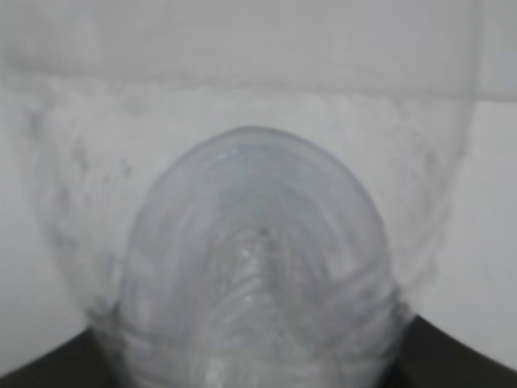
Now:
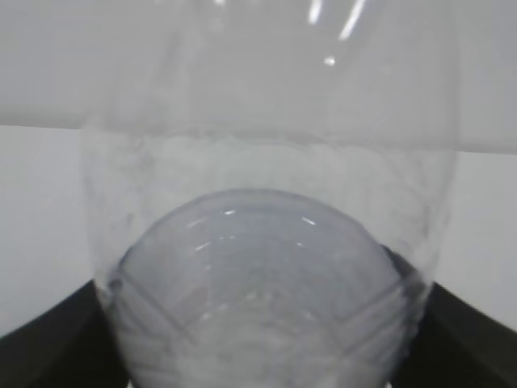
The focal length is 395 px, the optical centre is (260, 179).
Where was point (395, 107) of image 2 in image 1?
[385, 60]
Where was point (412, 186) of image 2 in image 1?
[397, 130]
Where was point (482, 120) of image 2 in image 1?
[464, 73]
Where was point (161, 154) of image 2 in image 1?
[173, 102]
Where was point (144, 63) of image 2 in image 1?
[155, 17]
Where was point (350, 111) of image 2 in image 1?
[344, 63]
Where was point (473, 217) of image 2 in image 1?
[449, 155]
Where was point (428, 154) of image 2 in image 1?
[414, 104]
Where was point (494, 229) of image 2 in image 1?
[466, 165]
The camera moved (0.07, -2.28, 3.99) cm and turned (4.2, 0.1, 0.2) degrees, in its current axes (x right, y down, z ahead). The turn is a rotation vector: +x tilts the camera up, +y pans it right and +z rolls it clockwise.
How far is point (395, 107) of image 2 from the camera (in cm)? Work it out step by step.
In image 1: (385, 60)
Lens distortion: small
Without the rotation = (385, 60) rotated by (-4.2, -0.1, -0.2) degrees = (382, 91)
Disparity in y = 91 - 107 = -16 px
Pixels from centre = 91 - 179 = -88 px
Depth = (focal length · move down - pixels from centre · move ahead) / disparity = (395 · (-2.28) - (-88) · 3.99) / (-16) = (-900.6 - (-351.12)) / (-16) = -549.48 / (-16) = 34.3 cm
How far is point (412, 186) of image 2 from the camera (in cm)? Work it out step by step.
In image 1: (397, 130)
Lens distortion: small
Without the rotation = (397, 130) rotated by (-4.2, -0.1, -0.2) degrees = (395, 159)
Disparity in y = 159 - 186 = -27 px
Pixels from centre = 159 - 179 = -20 px
Depth = (focal length · move down - pixels from centre · move ahead) / disparity = (395 · (-2.28) - (-20) · 3.99) / (-27) = (-900.6 - (-79.8)) / (-27) = -820.8 / (-27) = 30.4 cm
